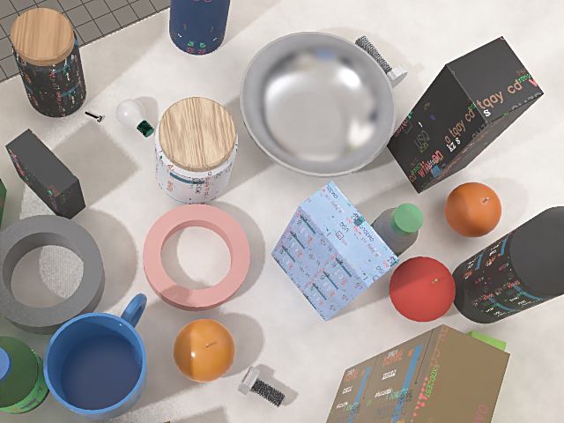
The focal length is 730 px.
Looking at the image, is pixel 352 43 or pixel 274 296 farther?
pixel 352 43

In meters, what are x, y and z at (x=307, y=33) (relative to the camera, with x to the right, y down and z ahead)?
(0.029, -0.205, 0.848)

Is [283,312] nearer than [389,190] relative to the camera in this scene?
Yes

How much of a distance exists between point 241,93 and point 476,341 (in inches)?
16.07

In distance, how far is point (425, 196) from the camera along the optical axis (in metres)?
0.863

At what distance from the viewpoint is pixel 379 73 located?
33.60 inches

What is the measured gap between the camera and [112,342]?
747 millimetres

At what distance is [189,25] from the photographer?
0.812 metres

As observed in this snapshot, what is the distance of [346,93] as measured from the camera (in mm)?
879

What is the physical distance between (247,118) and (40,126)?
0.747 feet

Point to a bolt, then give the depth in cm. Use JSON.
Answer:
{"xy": [260, 388], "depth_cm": 74.3}

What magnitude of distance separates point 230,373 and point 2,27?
1212 millimetres

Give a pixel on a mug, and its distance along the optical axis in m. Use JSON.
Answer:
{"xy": [98, 362], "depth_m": 0.738}

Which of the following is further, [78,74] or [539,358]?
[539,358]

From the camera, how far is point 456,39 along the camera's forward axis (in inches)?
37.08

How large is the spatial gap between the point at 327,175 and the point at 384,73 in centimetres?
14.9

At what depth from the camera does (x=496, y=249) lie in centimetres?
72.5

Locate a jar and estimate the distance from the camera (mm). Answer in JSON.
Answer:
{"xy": [195, 150], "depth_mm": 716}

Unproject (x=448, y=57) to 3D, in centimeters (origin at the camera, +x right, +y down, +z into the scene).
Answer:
(21.0, -19.5, 93.1)

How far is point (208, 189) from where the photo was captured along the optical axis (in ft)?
2.523
